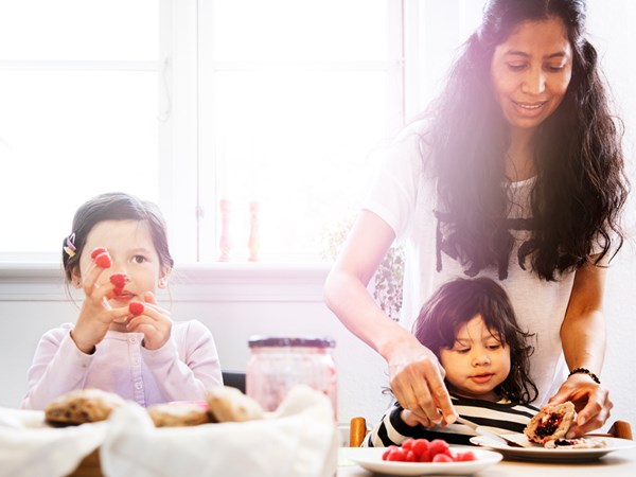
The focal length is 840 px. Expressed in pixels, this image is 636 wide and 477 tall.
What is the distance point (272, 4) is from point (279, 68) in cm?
23

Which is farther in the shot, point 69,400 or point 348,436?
point 348,436

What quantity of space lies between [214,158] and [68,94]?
561 mm

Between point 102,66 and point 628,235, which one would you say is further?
point 102,66

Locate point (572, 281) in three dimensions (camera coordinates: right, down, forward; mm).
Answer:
(540, 91, 1777)

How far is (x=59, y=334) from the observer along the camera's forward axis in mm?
1793

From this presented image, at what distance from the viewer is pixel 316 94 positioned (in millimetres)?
2930

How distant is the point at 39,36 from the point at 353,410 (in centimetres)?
167

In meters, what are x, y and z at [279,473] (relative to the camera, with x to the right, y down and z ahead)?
(-0.03, 0.17, 0.59)

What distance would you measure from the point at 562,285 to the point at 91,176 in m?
1.73

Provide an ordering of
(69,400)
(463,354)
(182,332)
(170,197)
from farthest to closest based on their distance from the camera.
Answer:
(170,197) → (182,332) → (463,354) → (69,400)

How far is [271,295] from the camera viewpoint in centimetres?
257

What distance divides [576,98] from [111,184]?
1.67 metres

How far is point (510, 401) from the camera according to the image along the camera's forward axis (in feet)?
5.29

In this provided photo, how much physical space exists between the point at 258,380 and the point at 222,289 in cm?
186

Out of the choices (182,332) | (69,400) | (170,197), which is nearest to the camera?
(69,400)

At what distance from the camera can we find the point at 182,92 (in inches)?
111

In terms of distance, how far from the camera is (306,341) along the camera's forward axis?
0.71 metres

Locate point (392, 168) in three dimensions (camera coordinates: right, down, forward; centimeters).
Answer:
(16, -15, 176)

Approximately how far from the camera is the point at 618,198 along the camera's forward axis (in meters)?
1.81

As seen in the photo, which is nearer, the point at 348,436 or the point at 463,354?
the point at 463,354

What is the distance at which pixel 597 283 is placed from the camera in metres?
1.78

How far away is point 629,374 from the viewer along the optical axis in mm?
2534
